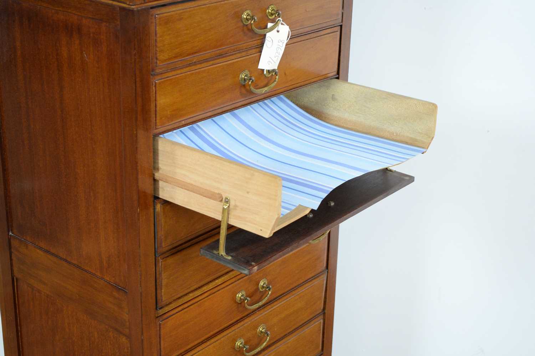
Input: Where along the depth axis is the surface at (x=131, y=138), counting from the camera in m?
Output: 1.65 m
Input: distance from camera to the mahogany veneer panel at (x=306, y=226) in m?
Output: 1.75 m
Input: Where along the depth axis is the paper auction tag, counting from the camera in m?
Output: 1.80 m
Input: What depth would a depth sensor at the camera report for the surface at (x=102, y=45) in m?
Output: 1.64 m
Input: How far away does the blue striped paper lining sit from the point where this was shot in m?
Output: 1.85 m
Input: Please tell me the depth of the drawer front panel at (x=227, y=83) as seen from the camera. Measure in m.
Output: 1.75 m
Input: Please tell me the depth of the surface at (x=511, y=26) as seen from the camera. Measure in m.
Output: 2.18 m
